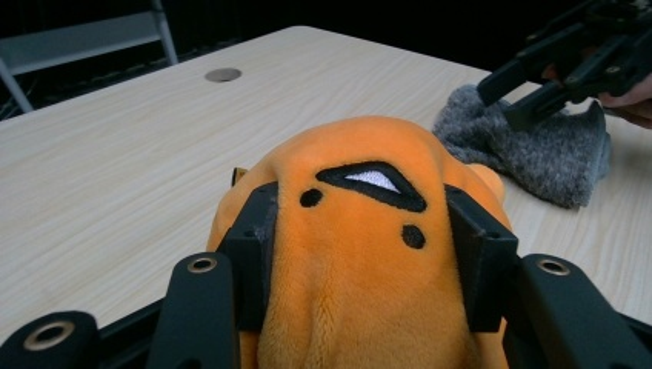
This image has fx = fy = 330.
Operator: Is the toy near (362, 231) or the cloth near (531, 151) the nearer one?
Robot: the toy
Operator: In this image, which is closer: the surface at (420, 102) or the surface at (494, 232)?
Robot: the surface at (494, 232)
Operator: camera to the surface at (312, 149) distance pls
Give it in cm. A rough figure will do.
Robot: about 10cm
